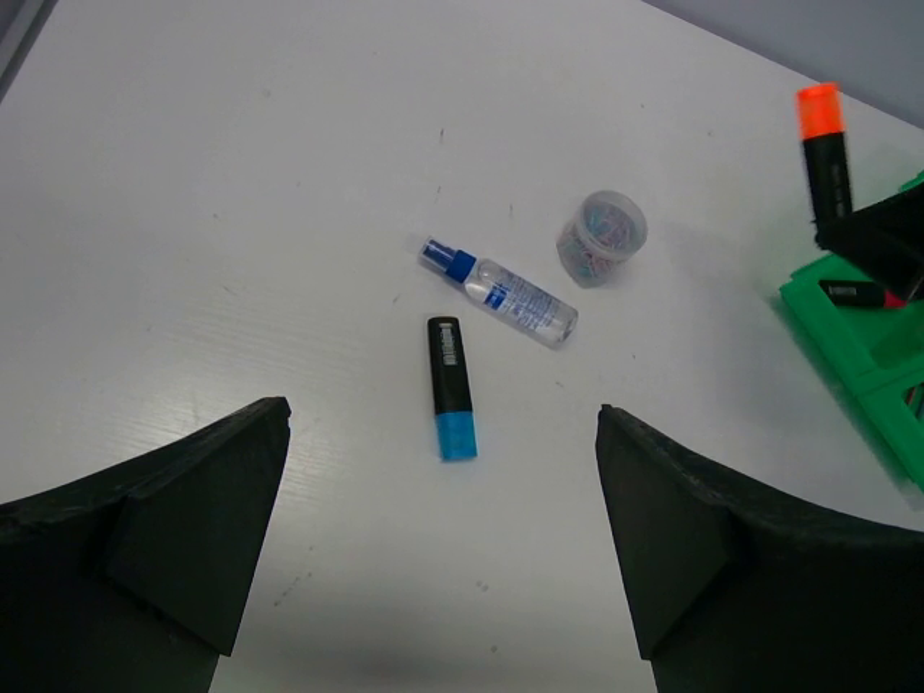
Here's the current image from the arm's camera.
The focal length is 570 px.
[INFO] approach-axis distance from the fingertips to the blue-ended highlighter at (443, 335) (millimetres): 189
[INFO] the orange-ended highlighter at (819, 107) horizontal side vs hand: right
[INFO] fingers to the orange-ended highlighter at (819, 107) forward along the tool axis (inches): 10
